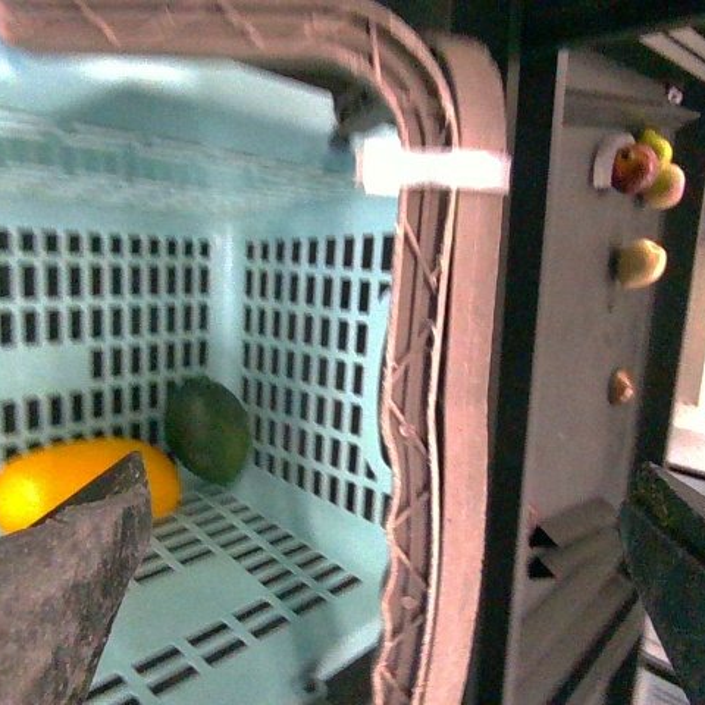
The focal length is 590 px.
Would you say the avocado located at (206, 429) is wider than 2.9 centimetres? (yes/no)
yes
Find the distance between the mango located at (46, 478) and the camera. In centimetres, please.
34 centimetres
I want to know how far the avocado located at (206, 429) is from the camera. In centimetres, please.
40 centimetres
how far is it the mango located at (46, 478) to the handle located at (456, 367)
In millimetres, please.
294 millimetres
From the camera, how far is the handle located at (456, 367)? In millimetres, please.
140 millimetres
